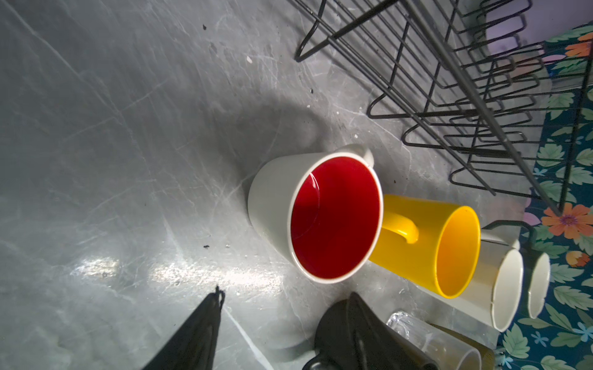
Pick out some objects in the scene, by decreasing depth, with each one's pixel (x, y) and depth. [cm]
- white mug: [322, 212]; 21.5 cm
- white mug: [492, 297]; 20.1 cm
- yellow mug: [435, 245]; 16.9 cm

